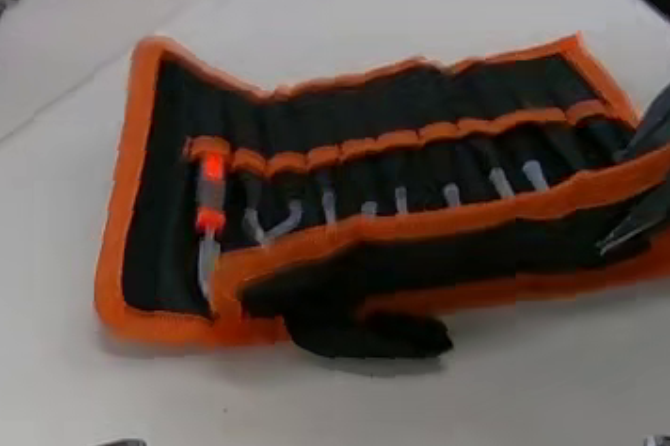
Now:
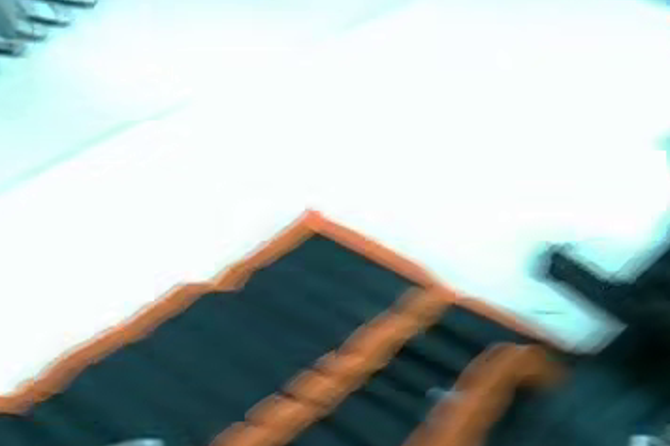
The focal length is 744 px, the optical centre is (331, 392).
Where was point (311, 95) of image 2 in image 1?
out of view
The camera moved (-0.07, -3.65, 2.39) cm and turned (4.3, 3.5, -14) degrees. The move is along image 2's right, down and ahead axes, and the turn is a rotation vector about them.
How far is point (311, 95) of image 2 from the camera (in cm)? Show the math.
Same point in image 1: out of view, so can't triangulate
Depth by eye: about 42.4 cm
